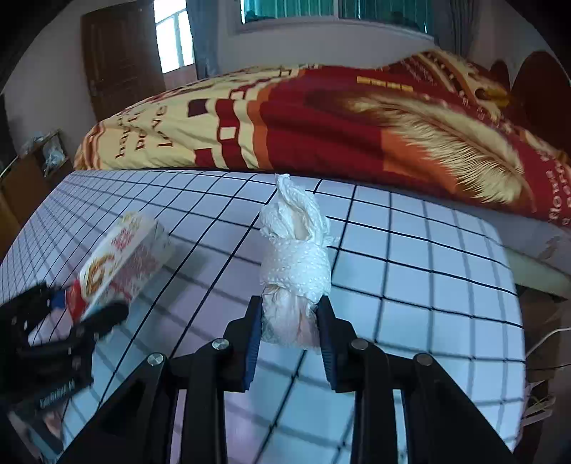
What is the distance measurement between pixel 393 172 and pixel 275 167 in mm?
159

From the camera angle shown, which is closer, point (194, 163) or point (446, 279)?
point (446, 279)

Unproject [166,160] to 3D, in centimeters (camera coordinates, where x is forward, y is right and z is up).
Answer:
(34.9, -23.1, 16.5)

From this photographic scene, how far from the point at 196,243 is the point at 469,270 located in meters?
0.280

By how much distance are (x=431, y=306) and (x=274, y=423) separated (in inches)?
5.77

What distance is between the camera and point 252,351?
8.0cm

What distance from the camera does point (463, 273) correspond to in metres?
0.161

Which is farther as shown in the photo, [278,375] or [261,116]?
[261,116]

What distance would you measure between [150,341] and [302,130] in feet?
0.957

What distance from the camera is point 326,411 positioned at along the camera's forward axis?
4.25 inches

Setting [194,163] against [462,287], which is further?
[194,163]

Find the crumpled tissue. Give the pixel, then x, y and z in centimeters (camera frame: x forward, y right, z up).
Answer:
(296,257), at (11.2, 0.5, -0.6)

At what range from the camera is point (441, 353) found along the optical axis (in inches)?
4.71

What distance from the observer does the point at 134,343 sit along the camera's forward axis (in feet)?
0.465

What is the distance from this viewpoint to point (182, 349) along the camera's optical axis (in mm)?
141

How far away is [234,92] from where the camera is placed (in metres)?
0.303

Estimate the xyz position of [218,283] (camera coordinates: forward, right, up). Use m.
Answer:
(0.180, -0.059, -0.032)

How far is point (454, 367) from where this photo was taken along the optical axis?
10.9 cm
